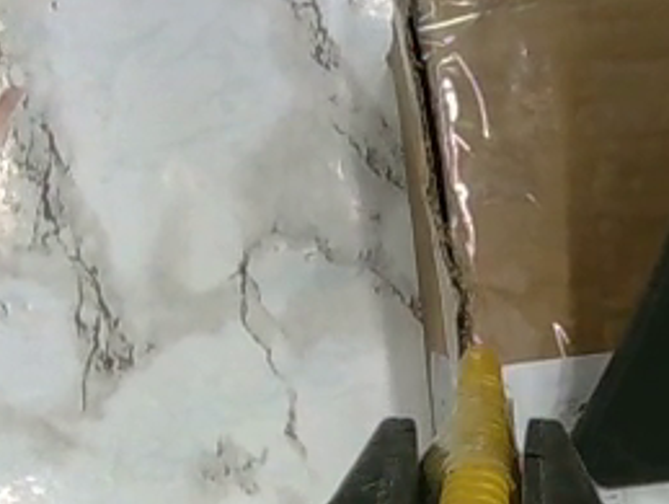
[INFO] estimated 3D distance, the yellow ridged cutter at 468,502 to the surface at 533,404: 10cm
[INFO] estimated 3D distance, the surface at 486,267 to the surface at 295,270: 8cm
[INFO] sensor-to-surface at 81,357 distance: 27cm
